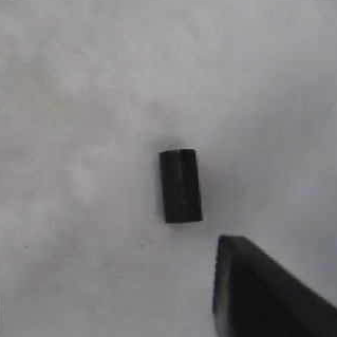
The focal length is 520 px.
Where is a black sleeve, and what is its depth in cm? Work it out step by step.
Position in the image: (179, 186)
Edge pixels: (177, 149), (183, 221)
Size in the image = √((183 − 177)² + (221 − 149)²) = 72 px
Physical size ≈ 3.6 cm
Distance = focal length × physical size ÷ size in the image = 520 × 3.6 ÷ 72 = 26.0 cm
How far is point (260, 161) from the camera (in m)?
0.287
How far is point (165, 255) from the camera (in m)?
0.259
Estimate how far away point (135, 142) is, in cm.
26.8
